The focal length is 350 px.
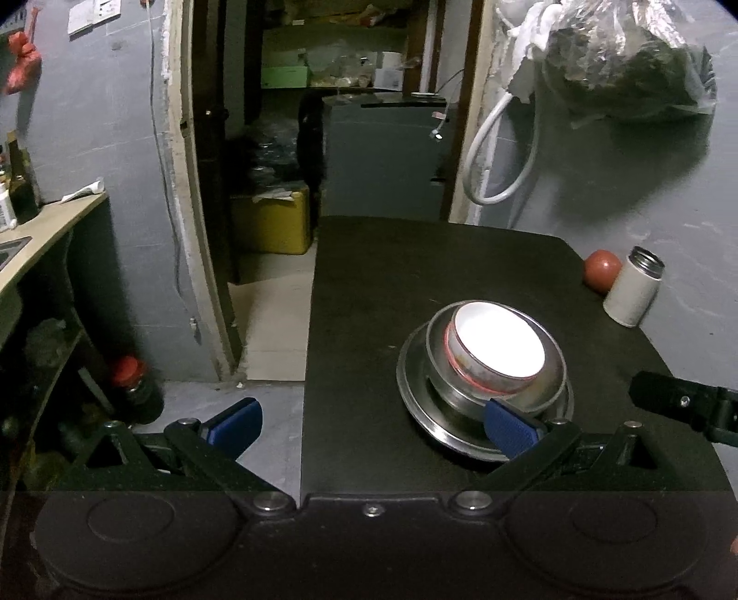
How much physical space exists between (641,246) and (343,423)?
516 mm

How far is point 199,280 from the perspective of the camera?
915 mm

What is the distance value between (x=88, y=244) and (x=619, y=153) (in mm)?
1315

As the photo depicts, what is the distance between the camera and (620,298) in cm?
41.5

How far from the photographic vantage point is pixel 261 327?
4.696ft

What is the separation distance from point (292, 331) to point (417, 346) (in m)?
1.18

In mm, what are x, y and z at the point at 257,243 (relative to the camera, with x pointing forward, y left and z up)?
(1780, 630, 418)

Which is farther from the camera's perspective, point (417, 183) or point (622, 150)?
point (417, 183)

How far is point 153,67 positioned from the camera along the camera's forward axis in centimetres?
51.1

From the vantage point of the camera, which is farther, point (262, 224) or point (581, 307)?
point (262, 224)

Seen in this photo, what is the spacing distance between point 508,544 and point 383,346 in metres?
0.31

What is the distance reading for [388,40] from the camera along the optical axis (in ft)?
4.72

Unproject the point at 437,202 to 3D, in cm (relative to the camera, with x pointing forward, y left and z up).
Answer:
(123.2, -23.9, 43.9)

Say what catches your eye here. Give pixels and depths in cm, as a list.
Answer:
- black desk (416, 278): 45.6 cm

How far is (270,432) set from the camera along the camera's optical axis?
1.07m

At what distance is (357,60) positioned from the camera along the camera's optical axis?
4.928ft

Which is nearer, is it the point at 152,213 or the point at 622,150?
the point at 622,150

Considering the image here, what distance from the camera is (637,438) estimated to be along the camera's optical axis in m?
0.07
